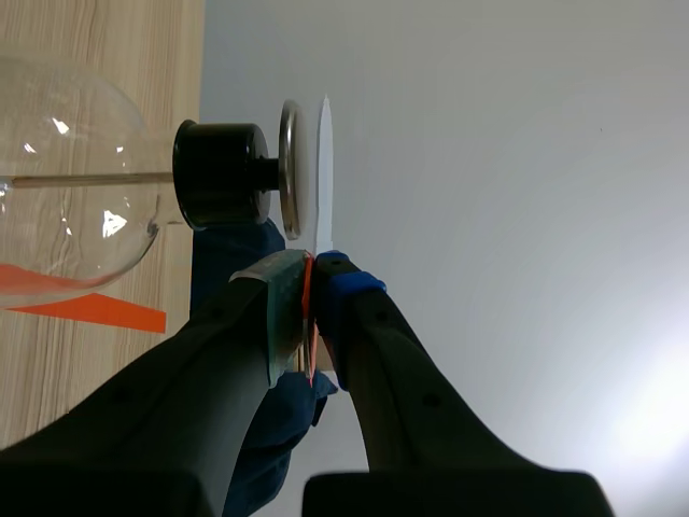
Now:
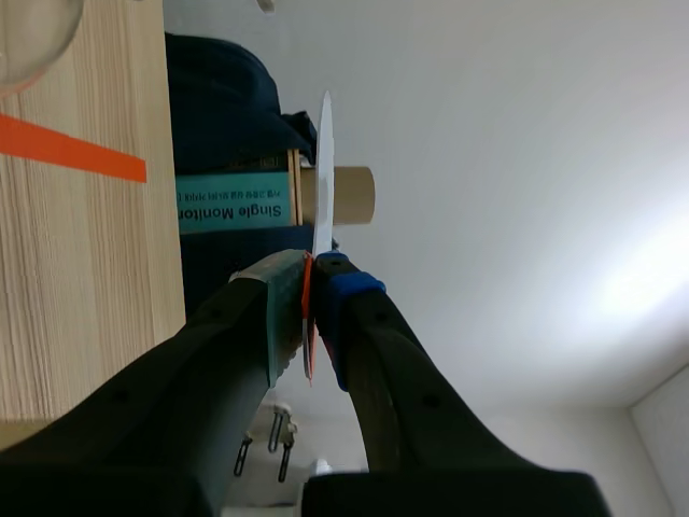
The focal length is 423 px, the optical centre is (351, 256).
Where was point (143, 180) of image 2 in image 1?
[162, 331]
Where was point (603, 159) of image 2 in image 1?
[591, 300]
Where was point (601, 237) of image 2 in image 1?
[603, 375]
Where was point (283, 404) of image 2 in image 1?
out of view
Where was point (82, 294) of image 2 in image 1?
hidden
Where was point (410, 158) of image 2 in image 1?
[408, 300]
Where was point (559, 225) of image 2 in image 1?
[558, 364]
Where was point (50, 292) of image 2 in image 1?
hidden
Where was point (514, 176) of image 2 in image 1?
[507, 316]
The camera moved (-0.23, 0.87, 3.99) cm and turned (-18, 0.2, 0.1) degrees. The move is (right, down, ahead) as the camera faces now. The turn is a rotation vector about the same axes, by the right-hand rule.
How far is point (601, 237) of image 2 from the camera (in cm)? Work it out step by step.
In image 1: (603, 375)
Lens distortion: small
Corrected for the turn = (603, 375) rotated by (18, -0.2, -0.1) degrees = (592, 239)
Disparity in x = 592 - 601 = -9 px, too small to triangulate
Estimated depth ≈ 118.3 cm
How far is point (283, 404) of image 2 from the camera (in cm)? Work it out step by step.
In image 1: out of view, so can't triangulate
Estimated depth ≈ 197.3 cm
